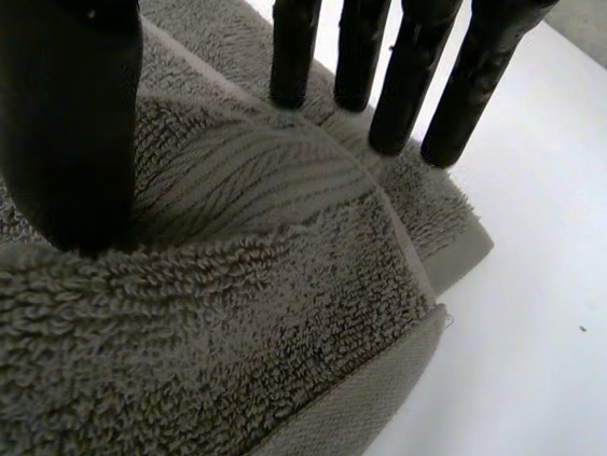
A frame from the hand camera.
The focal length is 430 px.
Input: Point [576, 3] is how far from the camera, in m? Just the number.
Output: 0.465
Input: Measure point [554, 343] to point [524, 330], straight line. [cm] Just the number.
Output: 1.6
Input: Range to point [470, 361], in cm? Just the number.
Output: 17.3
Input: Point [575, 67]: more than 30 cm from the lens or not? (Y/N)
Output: Y.
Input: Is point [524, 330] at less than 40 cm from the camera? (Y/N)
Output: Y.
